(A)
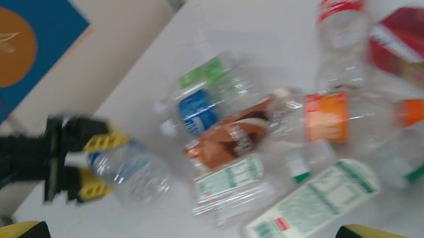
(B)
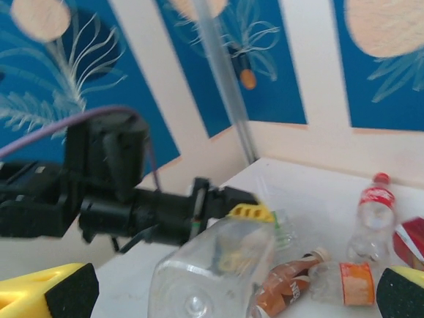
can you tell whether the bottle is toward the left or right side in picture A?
left
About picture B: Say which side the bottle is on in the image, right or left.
right
